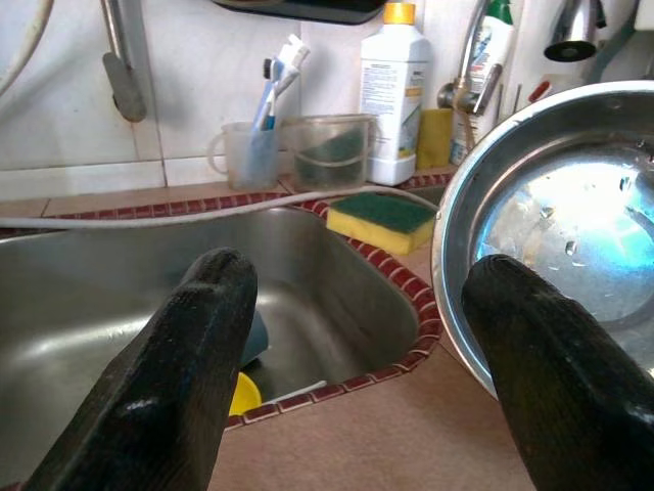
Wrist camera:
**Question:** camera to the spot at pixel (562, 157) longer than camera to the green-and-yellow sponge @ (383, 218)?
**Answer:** nope

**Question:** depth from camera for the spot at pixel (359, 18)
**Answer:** 54 cm

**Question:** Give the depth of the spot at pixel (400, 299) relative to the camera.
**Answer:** 35 cm

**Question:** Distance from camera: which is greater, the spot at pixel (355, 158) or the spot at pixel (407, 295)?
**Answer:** the spot at pixel (355, 158)

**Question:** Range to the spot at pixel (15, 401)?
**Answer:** 41 cm

